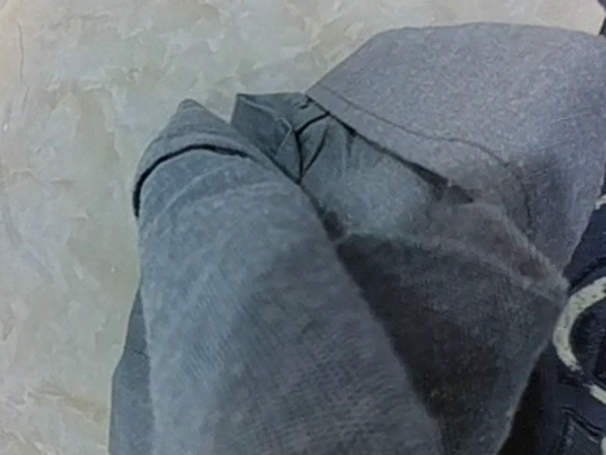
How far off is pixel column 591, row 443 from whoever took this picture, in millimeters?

157 mm, roughly.

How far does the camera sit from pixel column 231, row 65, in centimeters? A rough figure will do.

I'd say 28 cm.

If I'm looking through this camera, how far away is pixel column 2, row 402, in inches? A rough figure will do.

The depth is 12 in.

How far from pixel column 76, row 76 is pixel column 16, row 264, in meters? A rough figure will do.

The distance is about 0.13 m.

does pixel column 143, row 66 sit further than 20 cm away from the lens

Yes.

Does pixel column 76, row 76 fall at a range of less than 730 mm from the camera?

Yes.

